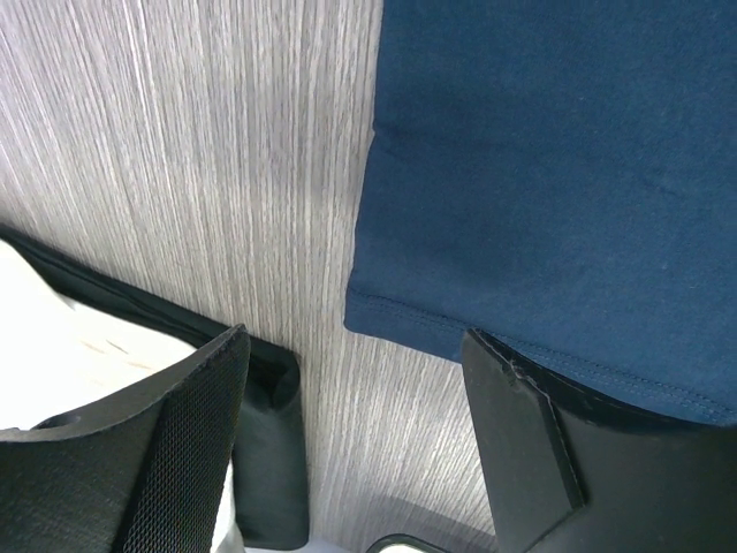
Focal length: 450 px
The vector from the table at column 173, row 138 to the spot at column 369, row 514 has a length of 280 millimetres.
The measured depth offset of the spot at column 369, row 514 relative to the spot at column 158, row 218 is 108 millimetres.
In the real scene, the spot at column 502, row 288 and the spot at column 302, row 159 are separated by 92 millimetres, point to point.
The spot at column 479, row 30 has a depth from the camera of 128 millimetres.
